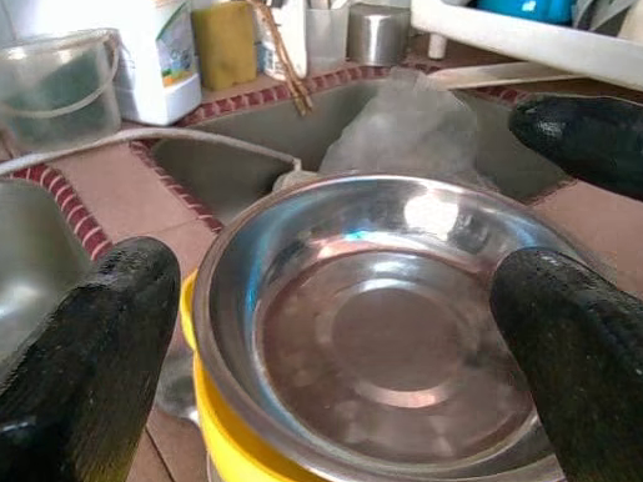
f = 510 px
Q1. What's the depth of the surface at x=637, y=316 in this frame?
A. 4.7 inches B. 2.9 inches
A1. B

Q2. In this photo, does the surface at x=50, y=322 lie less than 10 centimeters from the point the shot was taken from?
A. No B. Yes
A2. B

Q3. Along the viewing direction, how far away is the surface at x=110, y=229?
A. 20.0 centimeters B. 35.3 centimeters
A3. B

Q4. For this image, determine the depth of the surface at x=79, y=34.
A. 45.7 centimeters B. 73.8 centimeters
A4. A

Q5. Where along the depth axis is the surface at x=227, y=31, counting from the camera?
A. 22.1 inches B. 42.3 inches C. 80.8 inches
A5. A

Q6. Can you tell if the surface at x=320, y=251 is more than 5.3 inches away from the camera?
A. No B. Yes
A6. B

